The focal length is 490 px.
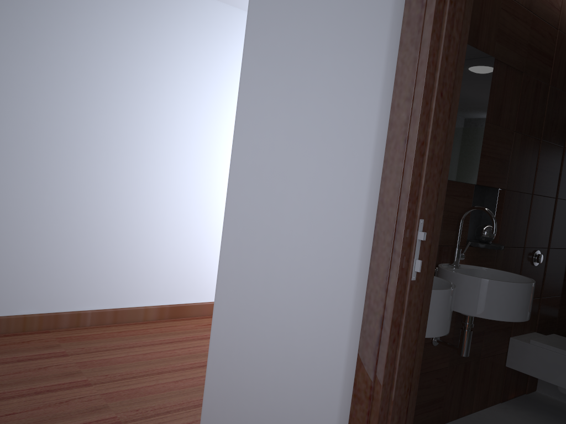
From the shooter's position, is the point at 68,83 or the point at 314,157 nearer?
the point at 314,157

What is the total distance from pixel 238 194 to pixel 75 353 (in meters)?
1.88

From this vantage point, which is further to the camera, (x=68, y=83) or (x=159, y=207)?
(x=159, y=207)

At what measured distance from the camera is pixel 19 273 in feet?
10.2

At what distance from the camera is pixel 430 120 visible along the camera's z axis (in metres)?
1.06

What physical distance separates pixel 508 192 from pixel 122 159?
2488 millimetres

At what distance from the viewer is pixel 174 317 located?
3814mm

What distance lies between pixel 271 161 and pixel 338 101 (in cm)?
32

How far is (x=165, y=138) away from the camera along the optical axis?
3.61 m

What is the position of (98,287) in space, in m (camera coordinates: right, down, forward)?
(-1.30, 0.53, 3.44)

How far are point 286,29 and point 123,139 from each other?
2217mm

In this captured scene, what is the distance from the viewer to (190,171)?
12.4 feet

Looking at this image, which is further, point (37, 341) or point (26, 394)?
point (37, 341)

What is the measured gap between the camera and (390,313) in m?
1.08

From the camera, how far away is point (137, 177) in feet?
11.5

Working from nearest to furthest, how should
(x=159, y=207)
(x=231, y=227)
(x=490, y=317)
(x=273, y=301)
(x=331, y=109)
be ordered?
(x=331, y=109)
(x=273, y=301)
(x=231, y=227)
(x=490, y=317)
(x=159, y=207)

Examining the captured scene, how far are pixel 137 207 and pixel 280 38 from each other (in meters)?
2.33

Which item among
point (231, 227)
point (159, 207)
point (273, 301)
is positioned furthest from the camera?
point (159, 207)

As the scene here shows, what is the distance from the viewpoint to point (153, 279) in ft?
12.1

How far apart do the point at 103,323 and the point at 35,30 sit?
198 centimetres

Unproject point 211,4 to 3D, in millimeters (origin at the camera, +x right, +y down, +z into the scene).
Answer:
(-540, -1567, 3701)

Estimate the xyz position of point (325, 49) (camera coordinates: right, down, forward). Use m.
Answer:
(0.12, -0.45, 1.36)

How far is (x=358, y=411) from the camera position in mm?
1129
